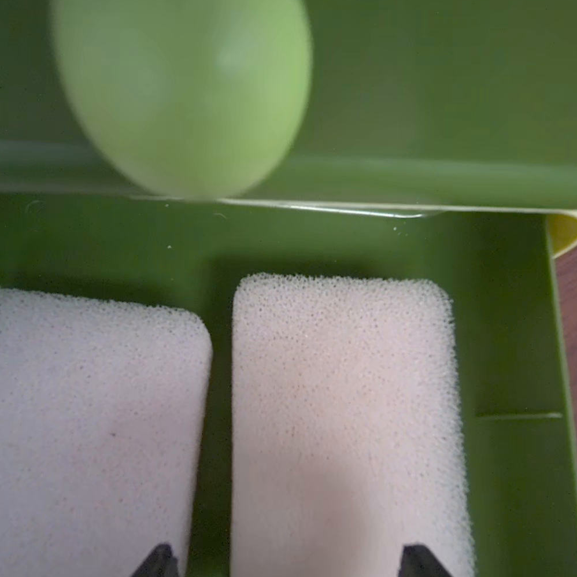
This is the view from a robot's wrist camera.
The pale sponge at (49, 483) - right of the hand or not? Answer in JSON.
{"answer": false}
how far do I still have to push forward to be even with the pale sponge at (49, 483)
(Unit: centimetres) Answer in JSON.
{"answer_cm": 1.0}
